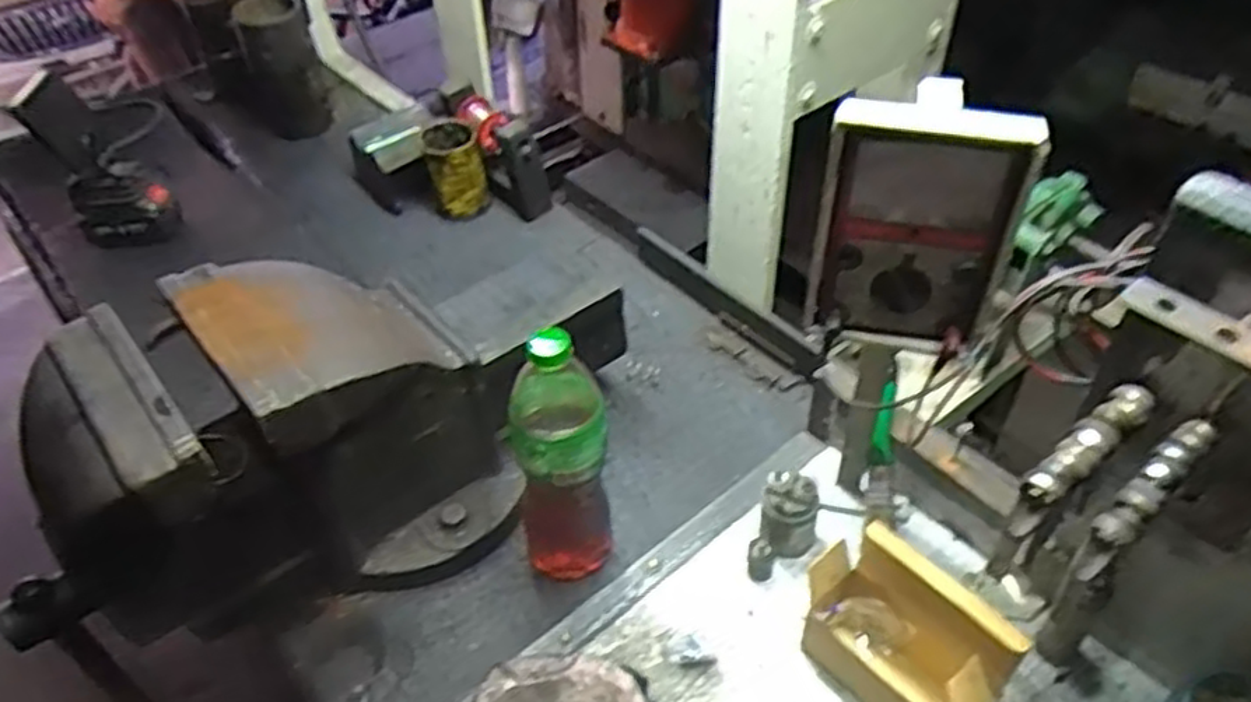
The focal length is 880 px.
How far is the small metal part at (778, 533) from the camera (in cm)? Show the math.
Edge pixels: (792, 470), (764, 582)
True size ~ 9.8 cm
Size in pixels = sqrt((792 - 764)**2 + (582 - 470)**2) = 115 px
Distance = focal length * true size / size in pixels = 880 * 9.8 / 115 = 75.0 cm
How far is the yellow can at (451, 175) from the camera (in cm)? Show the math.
Edge pixels: (442, 118), (470, 218)
True size ~ 13.8 cm
Size in pixels = sqrt((470 - 442)**2 + (218 - 118)**2) = 104 px
Distance = focal length * true size / size in pixels = 880 * 13.8 / 104 = 116.8 cm
